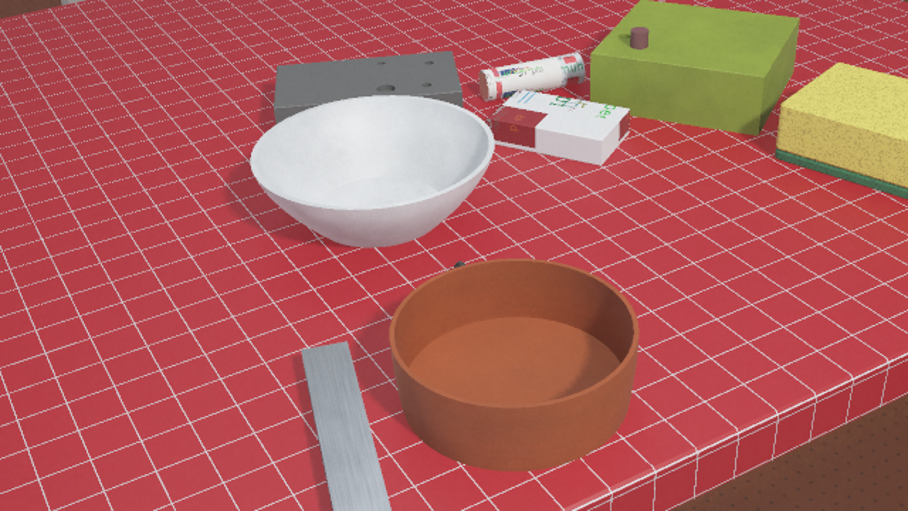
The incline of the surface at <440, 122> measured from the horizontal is 61°.
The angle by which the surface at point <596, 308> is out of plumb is 4°.
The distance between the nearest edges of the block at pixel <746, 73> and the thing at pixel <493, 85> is 1.5 cm.
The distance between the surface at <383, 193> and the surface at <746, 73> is 23.3 cm.
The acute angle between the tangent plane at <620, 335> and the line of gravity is 4°.
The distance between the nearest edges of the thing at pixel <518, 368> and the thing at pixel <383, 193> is 5.7 cm.
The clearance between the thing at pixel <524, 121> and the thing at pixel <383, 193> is 4.1 cm.
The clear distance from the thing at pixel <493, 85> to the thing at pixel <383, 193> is 8.7 cm.
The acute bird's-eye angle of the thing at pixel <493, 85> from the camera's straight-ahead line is 73°.
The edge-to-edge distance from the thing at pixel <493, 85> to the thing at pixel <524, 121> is 1.9 cm.
